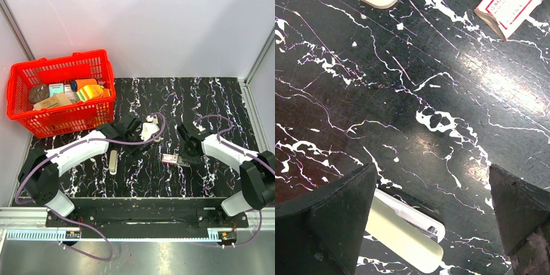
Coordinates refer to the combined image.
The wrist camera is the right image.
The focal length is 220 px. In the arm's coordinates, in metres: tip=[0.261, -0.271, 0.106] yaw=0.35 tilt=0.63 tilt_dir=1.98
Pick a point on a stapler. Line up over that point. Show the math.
Stapler: pixel (405, 235)
Where the gripper would land: (436, 136)
Error right in the picture ≈ -0.028 m
Error up in the picture ≈ -0.091 m
Picture right, in the arm's axes = (cos(yaw), sin(yaw)) = (cos(0.35), sin(0.35)) = (0.939, 0.343)
Picture up, in the arm's axes = (-sin(yaw), cos(yaw)) = (-0.343, 0.939)
Move = error right · picture right + error up · picture up = -0.028 · (0.939, 0.343) + (-0.091) · (-0.343, 0.939) = (0.005, -0.095) m
Goal = tip + move = (0.261, -0.271) + (0.005, -0.095) = (0.266, -0.366) m
Length of the move = √(0.005² + (-0.095)²) = 0.095 m
Already lined up (within 0.02 m)? 0.095 ≥ 0.02, so no
